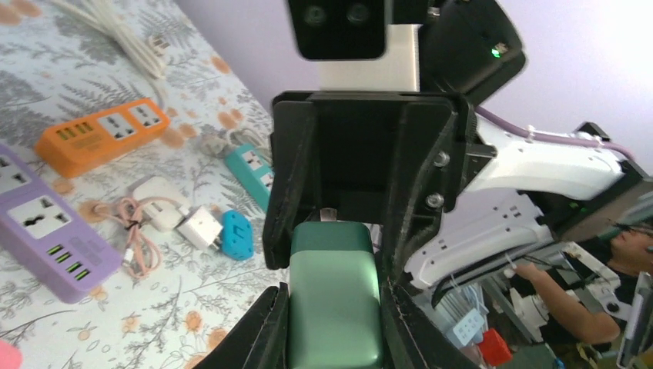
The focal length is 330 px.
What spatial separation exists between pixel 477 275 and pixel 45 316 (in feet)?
2.625

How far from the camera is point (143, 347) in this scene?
0.328 metres

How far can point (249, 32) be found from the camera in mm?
761

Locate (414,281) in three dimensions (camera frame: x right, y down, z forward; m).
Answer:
(0.126, 0.143, 0.484)

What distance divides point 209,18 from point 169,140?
1.391 ft

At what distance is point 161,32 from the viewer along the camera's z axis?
0.633 meters

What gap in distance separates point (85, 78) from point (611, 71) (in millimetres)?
867

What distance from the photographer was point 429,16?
5.67 inches

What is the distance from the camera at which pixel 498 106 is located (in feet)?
2.231

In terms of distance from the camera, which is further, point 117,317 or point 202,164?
point 202,164

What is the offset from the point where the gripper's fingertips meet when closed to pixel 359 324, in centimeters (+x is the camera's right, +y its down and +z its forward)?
(0.6, 0.3, -0.8)

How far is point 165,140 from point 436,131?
46.0 centimetres

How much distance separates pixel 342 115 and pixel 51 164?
1.169ft

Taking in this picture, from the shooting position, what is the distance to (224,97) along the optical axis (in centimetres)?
67.4

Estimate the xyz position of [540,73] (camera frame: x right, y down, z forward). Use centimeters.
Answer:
(41.1, -21.3, 63.7)

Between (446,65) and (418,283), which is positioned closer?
(446,65)

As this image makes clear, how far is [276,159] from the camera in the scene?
0.134 metres

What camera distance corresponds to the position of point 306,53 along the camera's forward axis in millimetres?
151

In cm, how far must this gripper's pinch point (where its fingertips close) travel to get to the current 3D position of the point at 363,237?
2.3

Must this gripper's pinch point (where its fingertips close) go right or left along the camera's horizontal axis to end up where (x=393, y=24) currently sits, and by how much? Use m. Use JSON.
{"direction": "right", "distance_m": 0.027}

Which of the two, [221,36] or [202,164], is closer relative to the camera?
[202,164]

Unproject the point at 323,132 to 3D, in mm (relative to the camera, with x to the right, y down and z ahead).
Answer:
(-2, -25, 167)

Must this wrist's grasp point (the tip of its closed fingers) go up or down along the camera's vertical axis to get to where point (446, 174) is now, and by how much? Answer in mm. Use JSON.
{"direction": "up", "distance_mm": 39}

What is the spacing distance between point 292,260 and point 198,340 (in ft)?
1.107

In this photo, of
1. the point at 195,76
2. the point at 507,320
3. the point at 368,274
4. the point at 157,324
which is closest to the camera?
the point at 368,274

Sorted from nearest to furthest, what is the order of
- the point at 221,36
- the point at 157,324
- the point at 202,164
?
the point at 157,324 → the point at 202,164 → the point at 221,36

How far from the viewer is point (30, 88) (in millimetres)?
385
